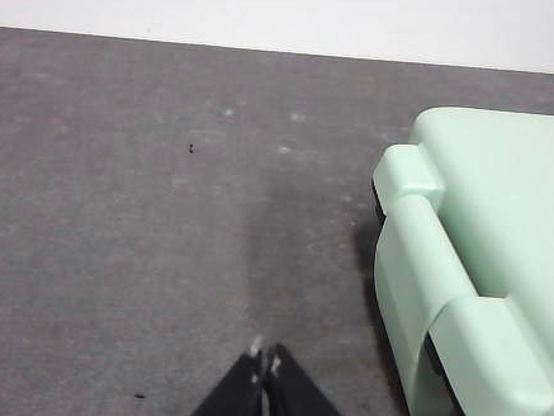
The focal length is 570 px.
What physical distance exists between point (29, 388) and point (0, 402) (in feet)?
0.040

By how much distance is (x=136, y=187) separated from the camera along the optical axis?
1.294ft

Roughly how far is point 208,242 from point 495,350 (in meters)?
0.198

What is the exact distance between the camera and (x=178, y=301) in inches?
11.82

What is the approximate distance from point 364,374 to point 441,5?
21.42 inches

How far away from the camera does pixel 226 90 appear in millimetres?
573

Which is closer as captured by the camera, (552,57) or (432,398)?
(432,398)

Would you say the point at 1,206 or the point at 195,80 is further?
the point at 195,80

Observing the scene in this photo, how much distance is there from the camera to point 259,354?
4.43 inches

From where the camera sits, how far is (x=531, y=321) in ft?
0.642

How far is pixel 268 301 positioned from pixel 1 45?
482 mm

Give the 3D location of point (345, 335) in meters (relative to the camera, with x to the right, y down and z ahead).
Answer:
(0.035, 0.065, 0.292)

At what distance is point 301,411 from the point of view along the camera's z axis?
3.52 inches

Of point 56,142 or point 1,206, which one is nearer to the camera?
point 1,206

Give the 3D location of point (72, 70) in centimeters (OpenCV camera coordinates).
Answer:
(-20.3, -13.7, 57.5)

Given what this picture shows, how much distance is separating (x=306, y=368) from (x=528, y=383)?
11.6cm

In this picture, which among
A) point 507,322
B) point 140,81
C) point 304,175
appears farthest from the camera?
point 140,81

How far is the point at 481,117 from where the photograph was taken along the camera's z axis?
13.11 inches

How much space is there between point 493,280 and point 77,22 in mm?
594

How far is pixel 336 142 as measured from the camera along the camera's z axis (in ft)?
1.610

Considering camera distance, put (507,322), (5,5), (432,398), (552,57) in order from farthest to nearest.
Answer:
1. (552,57)
2. (5,5)
3. (432,398)
4. (507,322)

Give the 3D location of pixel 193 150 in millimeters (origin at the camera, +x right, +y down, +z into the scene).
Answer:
(-66, -45, 452)

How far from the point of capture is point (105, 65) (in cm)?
59.7
